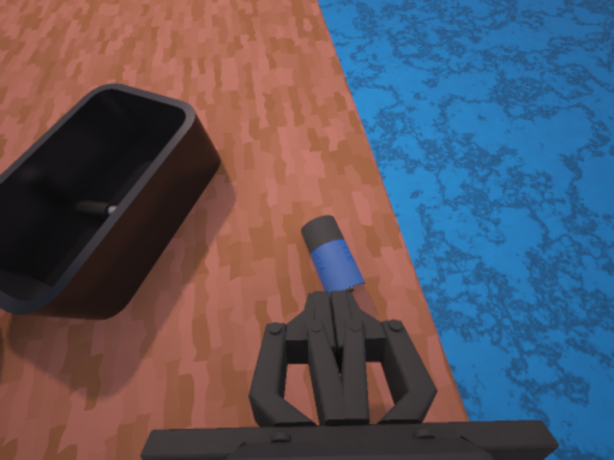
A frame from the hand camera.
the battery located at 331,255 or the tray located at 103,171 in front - The battery
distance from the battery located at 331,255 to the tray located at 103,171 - 8.4 in
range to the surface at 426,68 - 45.7 in
